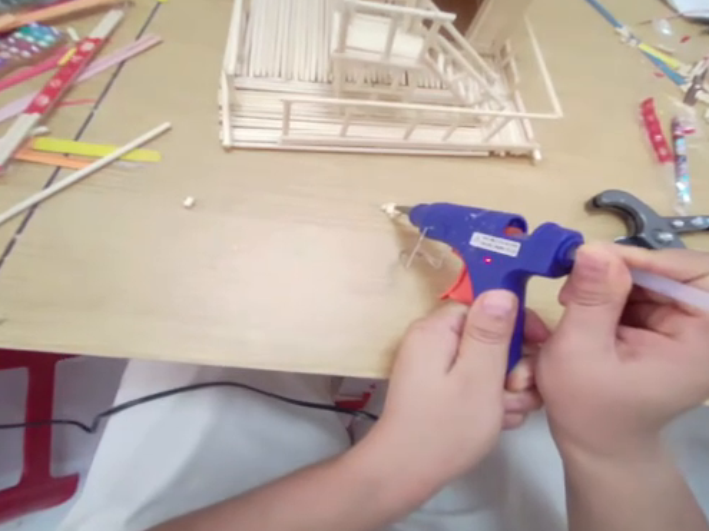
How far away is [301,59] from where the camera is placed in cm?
33.3

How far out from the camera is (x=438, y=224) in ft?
0.787

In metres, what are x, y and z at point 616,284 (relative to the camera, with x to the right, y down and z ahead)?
(0.101, 0.009, 0.170)

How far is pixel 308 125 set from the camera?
30.8 centimetres

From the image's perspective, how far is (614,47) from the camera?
0.412 m

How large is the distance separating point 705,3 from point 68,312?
73.1 centimetres

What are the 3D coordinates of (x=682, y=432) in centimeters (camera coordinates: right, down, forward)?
(80.0, 53.3, 110.6)

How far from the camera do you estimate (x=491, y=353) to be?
0.646 feet

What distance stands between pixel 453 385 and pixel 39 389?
2.694ft

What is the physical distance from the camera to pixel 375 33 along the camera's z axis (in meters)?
0.272

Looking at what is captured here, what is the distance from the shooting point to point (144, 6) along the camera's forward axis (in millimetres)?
328

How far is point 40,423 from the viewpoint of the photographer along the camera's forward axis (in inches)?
30.78

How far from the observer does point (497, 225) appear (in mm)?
212

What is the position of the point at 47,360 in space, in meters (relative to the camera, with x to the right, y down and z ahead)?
(-0.495, 0.200, 0.772)
